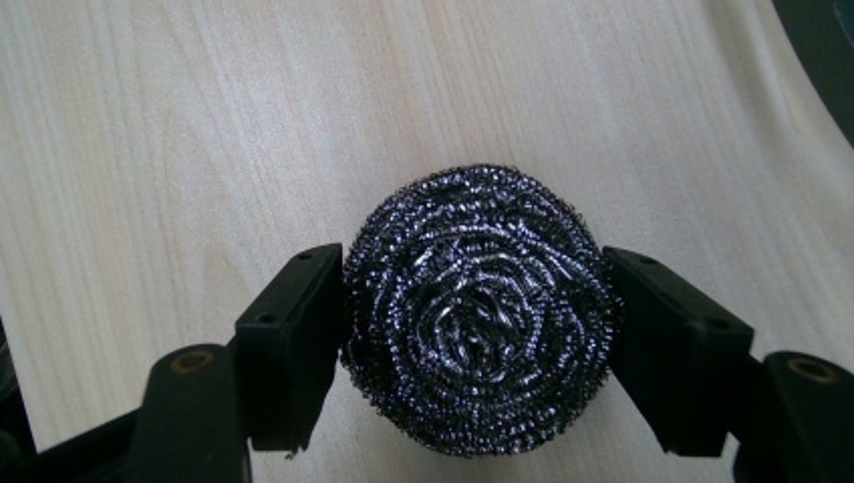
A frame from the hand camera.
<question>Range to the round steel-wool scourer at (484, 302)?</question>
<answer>about 0.076m</answer>
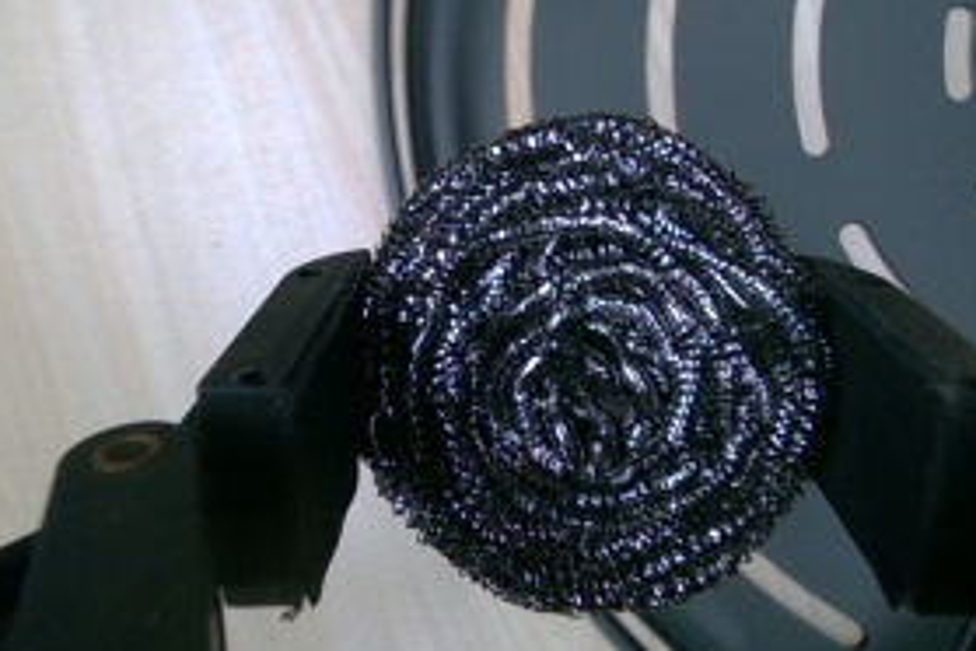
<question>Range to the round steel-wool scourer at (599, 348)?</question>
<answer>about 0.072m</answer>
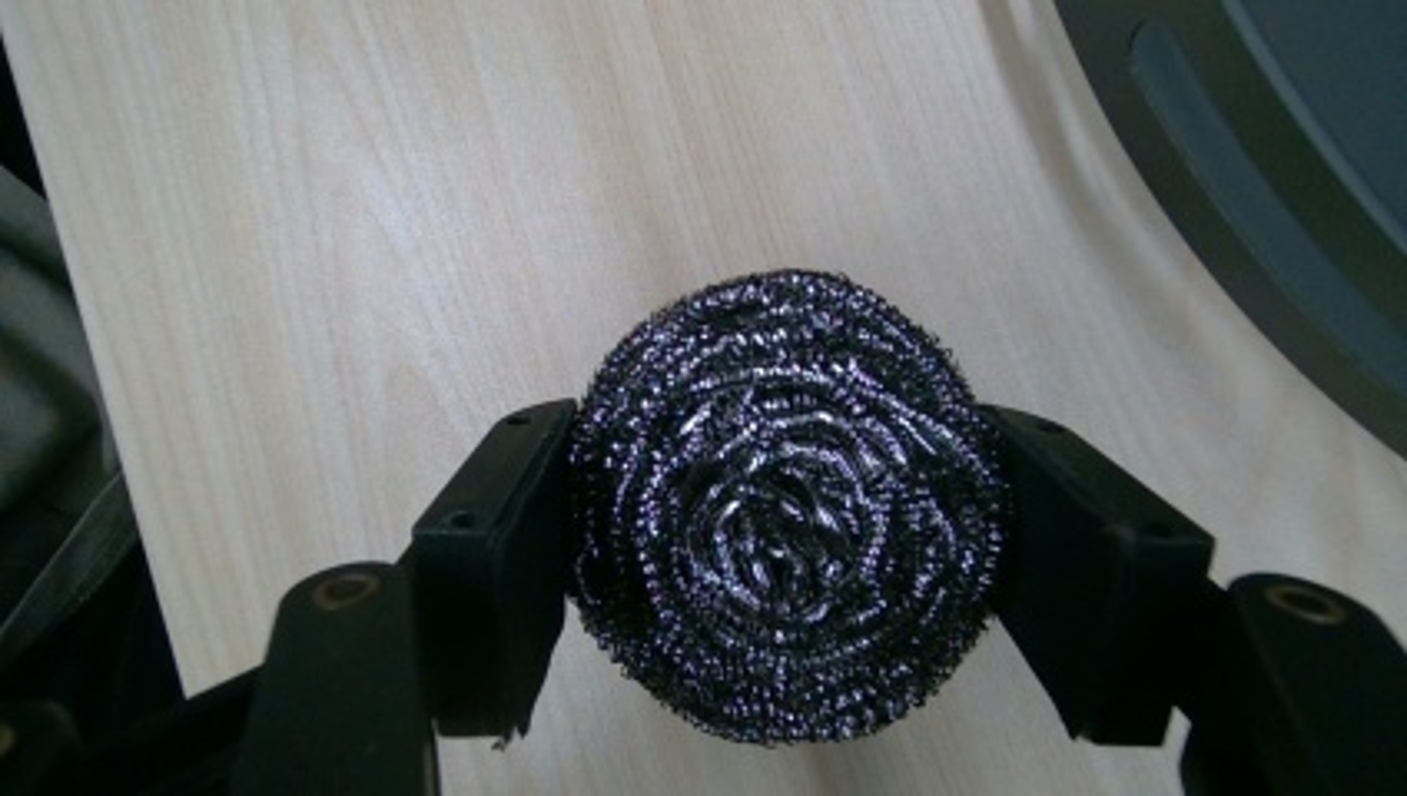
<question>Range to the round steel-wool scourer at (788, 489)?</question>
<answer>about 0.076m</answer>
